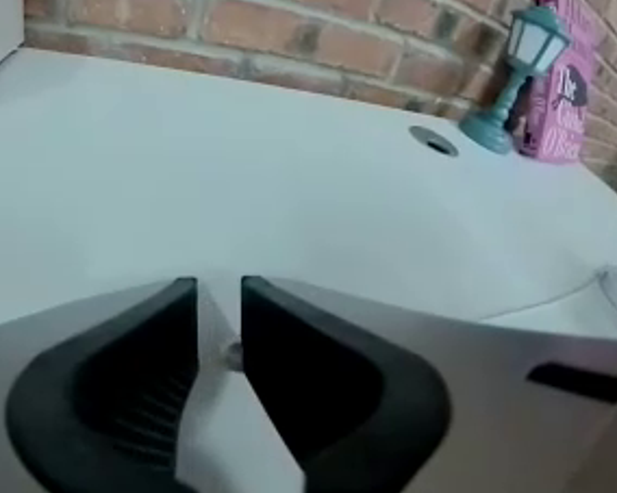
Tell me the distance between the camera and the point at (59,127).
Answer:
15 cm.
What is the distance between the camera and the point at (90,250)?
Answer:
About 12 cm.
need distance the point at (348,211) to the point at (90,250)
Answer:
Estimated: 14 cm.
